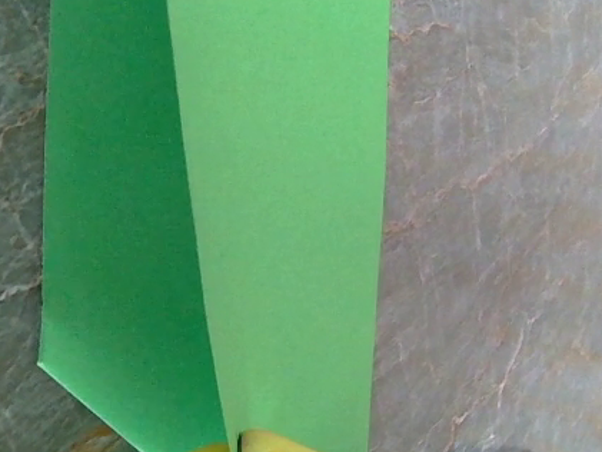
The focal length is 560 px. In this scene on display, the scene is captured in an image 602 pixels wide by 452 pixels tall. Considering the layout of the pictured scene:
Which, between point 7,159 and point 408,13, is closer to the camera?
point 7,159

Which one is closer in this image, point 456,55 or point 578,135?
point 456,55

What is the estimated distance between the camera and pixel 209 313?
0.104 metres

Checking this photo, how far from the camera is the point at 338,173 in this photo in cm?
13.7

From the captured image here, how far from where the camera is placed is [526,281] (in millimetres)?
269

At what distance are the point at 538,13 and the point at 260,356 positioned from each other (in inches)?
8.09

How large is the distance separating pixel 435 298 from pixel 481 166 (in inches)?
2.16

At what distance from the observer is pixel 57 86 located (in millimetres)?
83

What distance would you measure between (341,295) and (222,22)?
7.2cm

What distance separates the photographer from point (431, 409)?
0.660 feet

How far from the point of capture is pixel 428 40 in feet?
0.581

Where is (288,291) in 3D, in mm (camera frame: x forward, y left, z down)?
(124, 3, 14)

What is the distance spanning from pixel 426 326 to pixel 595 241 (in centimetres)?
22.2

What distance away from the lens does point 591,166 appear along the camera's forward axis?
0.339 metres

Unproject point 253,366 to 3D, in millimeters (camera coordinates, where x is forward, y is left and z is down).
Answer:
(116, 10, 30)

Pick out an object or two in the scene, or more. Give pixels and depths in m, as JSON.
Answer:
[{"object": "paper", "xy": [278, 168], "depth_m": 0.118}]

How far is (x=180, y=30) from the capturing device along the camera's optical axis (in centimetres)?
9.4

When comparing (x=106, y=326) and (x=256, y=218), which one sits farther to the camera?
(x=256, y=218)
